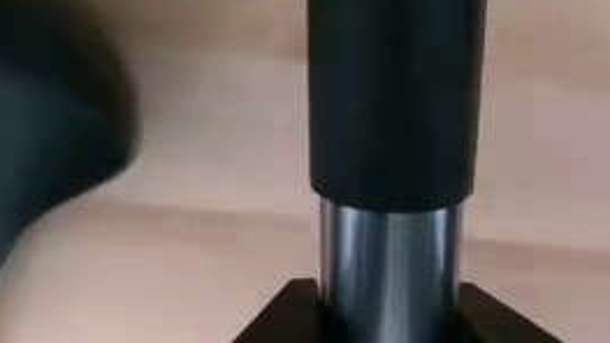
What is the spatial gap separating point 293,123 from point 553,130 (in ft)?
0.223

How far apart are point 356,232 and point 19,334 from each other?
0.592 ft

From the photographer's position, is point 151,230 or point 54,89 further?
point 151,230

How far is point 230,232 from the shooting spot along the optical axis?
0.215 meters

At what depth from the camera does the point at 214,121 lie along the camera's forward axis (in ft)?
0.664

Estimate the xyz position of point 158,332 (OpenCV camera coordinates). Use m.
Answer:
(-0.045, 0.050, 0.231)

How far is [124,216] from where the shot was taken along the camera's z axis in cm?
21.7

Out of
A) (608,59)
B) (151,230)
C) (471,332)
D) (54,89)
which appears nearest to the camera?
(471,332)

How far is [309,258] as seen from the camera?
216 mm

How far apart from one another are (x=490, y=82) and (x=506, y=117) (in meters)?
0.010

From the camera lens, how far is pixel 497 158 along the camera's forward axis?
0.199 metres

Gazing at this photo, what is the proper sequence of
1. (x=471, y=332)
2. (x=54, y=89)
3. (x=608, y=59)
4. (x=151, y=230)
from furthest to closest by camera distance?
(x=151, y=230) > (x=608, y=59) > (x=54, y=89) > (x=471, y=332)

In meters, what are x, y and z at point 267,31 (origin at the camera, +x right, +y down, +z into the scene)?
(-0.009, -0.035, 0.192)

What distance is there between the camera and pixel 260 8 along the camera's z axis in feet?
0.622

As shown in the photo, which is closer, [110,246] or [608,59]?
[608,59]

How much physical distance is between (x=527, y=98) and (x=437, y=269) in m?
0.112

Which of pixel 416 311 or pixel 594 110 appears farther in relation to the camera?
pixel 594 110

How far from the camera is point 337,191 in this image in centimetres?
9.1

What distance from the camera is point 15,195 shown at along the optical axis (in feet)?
0.585

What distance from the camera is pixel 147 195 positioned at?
0.213 meters

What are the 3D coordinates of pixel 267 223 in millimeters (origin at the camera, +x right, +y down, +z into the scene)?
(-10, 15, 213)

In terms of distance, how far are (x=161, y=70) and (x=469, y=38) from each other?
0.126 meters
